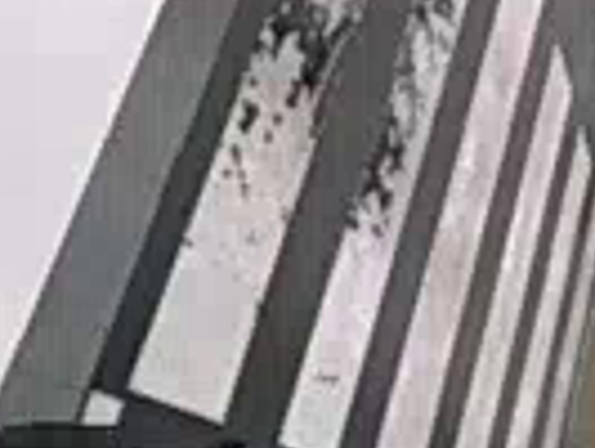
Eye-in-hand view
In three-dimensional space, how far apart are the point at (539, 235) and the point at (73, 176)? Use feet.
=> 14.8 ft
Please determine whether the point at (73, 176) is closer to the camera than the point at (203, 427). Answer yes or no.
=> Yes
What's the distance from my viewpoint to the point at (458, 176)? Use feet.
=> 11.8 ft
